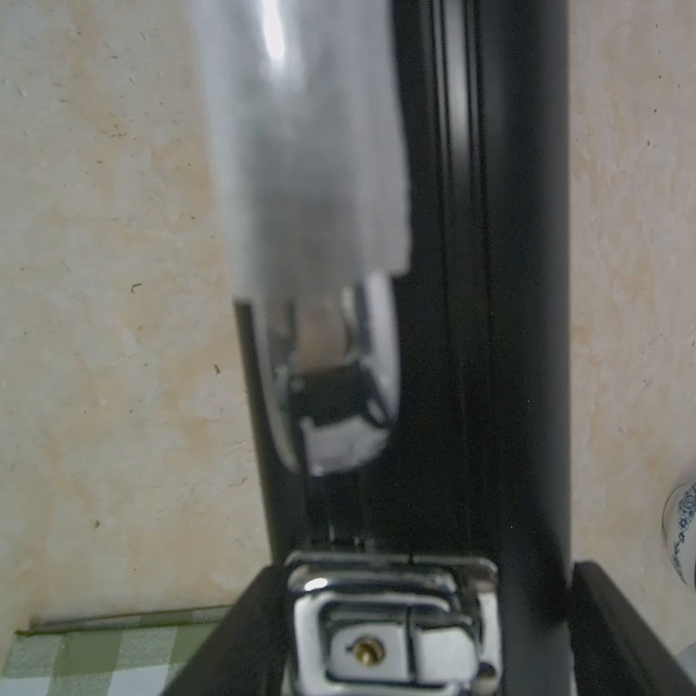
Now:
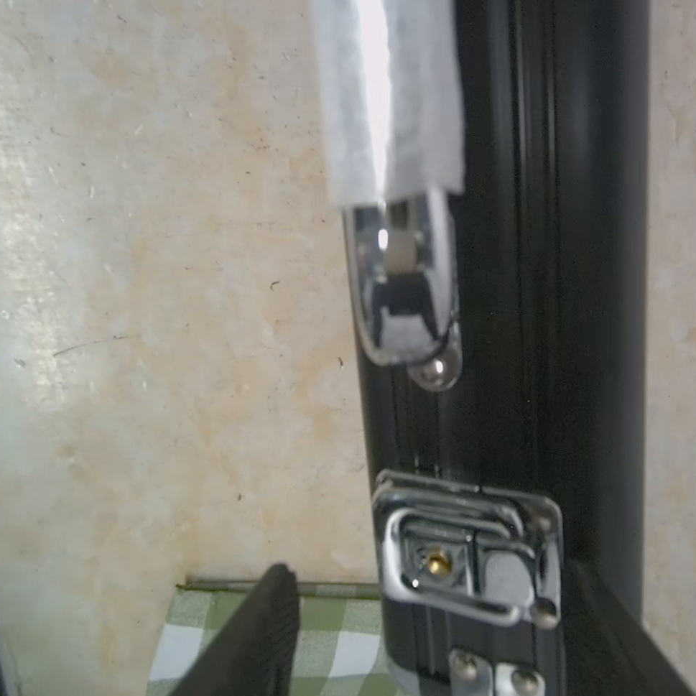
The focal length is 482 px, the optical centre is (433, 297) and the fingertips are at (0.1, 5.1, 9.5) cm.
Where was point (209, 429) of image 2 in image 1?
[56, 451]
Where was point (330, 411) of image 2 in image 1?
[205, 422]
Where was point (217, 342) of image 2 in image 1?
[65, 353]
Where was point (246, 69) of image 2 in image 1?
[94, 46]
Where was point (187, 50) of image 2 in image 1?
[17, 19]
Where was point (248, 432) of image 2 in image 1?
[106, 451]
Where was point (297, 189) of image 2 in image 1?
[161, 183]
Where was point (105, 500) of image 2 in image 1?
out of view
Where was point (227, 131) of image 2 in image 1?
[72, 115]
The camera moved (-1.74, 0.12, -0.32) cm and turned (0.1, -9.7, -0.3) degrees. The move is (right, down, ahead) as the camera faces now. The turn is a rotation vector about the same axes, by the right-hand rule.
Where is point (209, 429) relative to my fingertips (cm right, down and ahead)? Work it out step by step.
In image 1: (56, 451)
Lens distortion: small
Without the rotation = (56, 451) rotated by (-0.1, 9.7, 0.3) degrees = (172, 434)
Parallax in x = 172 - 209 = -37 px
Pixels from centre = 172 - 433 = -261 px
Depth = (focal length · move right - pixels from centre · move ahead) / parallax = (482 · (-1.74) - (-261) · (-0.32)) / (-37) = (-838.68 - 83.52) / (-37) = -922.2 / (-37) = 24.9 cm
Right of the camera ≈ -11.6 cm
Down from the camera ≈ 6.3 cm
Offset = (right, down, depth) - fingertips = (-11.6, 6.3, 24.9) - (0.1, 5.1, 9.5) = (-11.7, 1.2, 15.4) cm
Would closing now pinch that exact spot? no
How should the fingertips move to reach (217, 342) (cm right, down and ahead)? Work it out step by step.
In image 1: (65, 353)
Lens distortion: small
Without the rotation = (65, 353) rotated by (-0.1, 9.7, 0.3) degrees = (180, 347)
Parallax in x = 180 - 217 = -37 px
Pixels from centre = 180 - 433 = -253 px
Depth = (focal length · move right - pixels from centre · move ahead) / parallax = (482 · (-1.74) - (-253) · (-0.32)) / (-37) = (-838.68 - 80.96) / (-37) = -919.64 / (-37) = 24.9 cm
Right of the camera = (x - centre x) · depth / focal length = (217 - 433) · 24.9 / 482 = -11.2 cm
Down from the camera = (y - centre y) · depth / focal length = (342 - 297) · 24.9 / 482 = 2.3 cm
Offset = (right, down, depth) - fingertips = (-11.2, 2.3, 24.9) - (0.1, 5.1, 9.5) = (-11.3, -2.8, 15.4) cm
Would closing now pinch that exact spot? no
